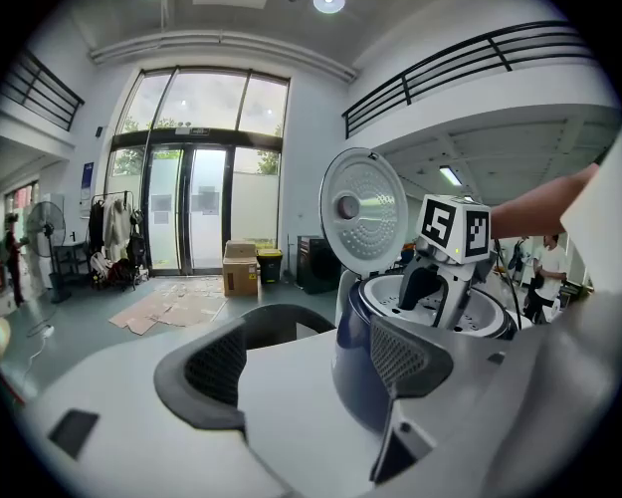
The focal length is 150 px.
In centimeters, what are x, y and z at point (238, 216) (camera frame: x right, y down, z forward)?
(-158.4, -70.2, 309.0)

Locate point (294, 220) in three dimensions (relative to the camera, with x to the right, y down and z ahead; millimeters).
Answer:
(-381, -639, 3359)

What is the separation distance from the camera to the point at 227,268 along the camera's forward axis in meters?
2.23

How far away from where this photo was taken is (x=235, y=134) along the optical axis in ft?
8.73

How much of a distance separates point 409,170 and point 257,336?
5.21 metres

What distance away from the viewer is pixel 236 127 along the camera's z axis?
104.11 inches

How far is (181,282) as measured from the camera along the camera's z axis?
238.9 cm

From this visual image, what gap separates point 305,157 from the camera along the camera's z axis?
321.1cm

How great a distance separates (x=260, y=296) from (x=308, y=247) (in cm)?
113.8

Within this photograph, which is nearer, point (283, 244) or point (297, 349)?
point (297, 349)

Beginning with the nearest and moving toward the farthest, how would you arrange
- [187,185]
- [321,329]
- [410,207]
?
[321,329]
[187,185]
[410,207]

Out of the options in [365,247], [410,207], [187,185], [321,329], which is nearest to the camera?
[365,247]

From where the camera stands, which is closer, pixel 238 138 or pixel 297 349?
pixel 297 349

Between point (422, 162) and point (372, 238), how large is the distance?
4.28m

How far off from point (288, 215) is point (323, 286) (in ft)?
5.57

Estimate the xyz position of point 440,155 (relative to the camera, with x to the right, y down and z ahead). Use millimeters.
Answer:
(2831, -2036, 2380)

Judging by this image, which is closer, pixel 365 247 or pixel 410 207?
pixel 365 247

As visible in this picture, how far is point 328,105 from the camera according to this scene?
124.90 inches

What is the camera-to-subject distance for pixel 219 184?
110.28 inches

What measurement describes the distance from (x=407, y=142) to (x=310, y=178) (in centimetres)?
215.8

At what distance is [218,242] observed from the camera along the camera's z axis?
9.812ft

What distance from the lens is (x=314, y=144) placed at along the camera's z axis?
3248mm

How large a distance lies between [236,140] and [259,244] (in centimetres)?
240.0
